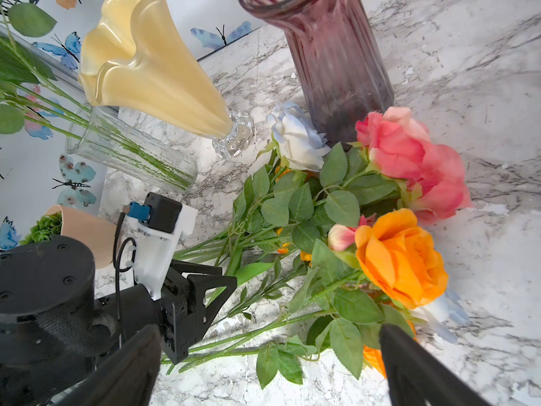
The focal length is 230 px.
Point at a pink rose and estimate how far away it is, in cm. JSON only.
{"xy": [405, 156], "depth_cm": 21.0}
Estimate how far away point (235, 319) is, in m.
0.361
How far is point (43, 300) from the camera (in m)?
0.120
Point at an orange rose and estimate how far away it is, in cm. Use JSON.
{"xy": [400, 260], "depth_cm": 17.5}
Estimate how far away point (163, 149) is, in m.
0.418
